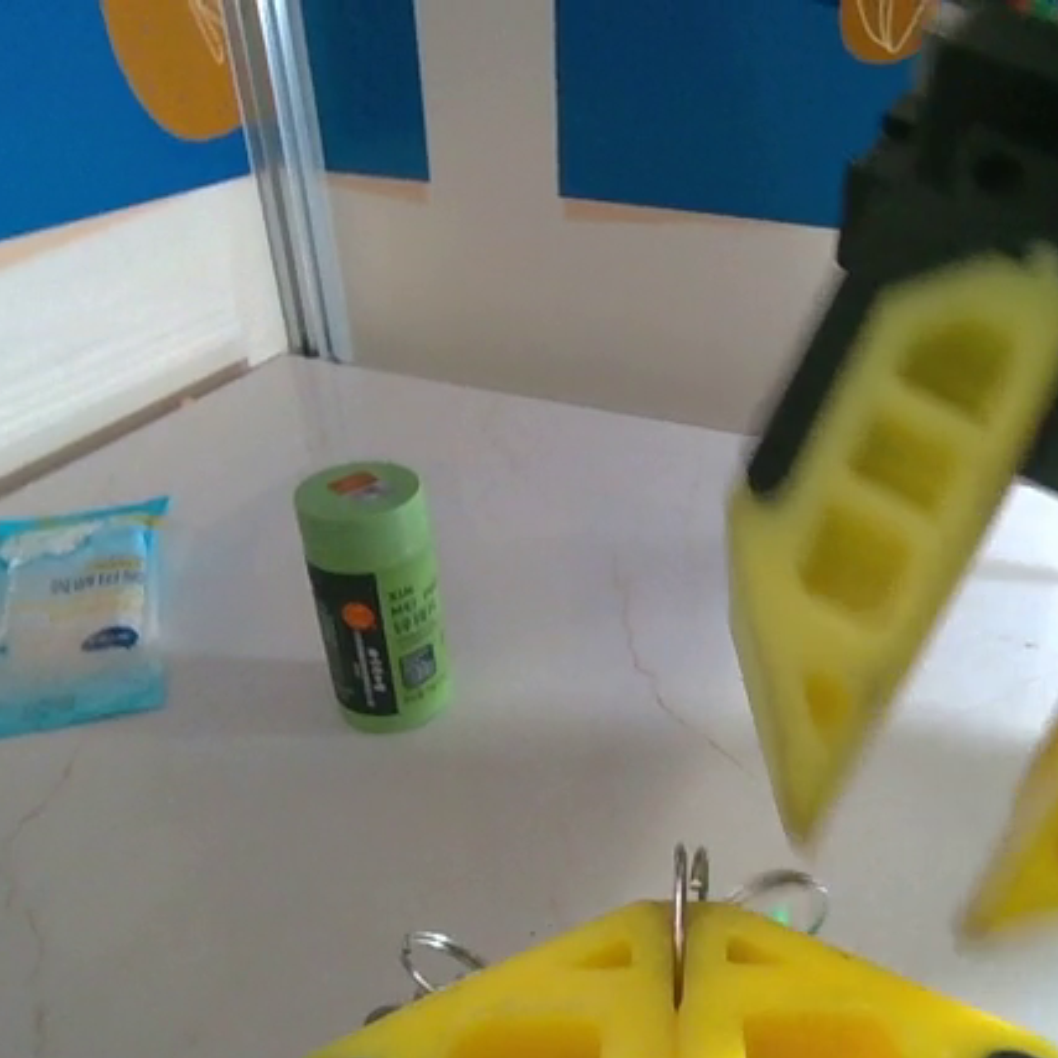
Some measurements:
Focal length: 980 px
To widen the gap between the blue packet @ 55,655 and the green cylinder @ 358,509 by nudging only the green cylinder @ 358,509, which side of the green cylinder @ 358,509 do you touch, left or right, in the camera's view?
Answer:
left
Which way do you tap the green cylinder @ 358,509, right or left in this view, to open the gap between it and the blue packet @ 55,655?
Answer:
right
